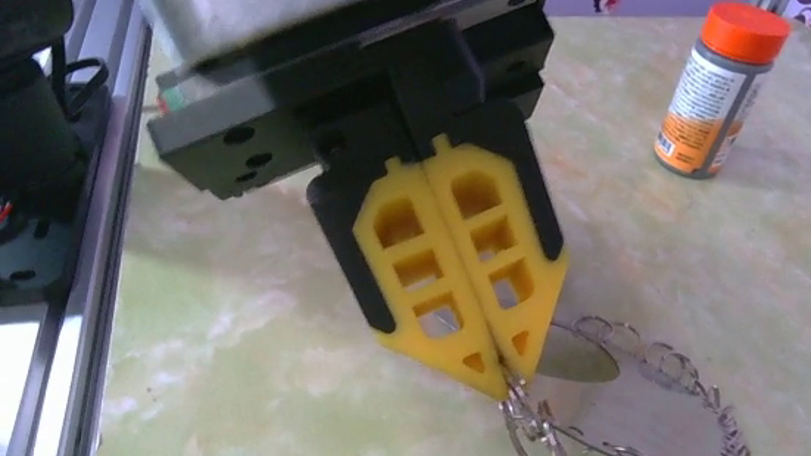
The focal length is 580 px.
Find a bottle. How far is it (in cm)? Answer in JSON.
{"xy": [742, 36], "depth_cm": 34.8}
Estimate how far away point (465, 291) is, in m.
0.136
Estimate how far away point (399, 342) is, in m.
0.134
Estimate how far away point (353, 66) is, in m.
0.123
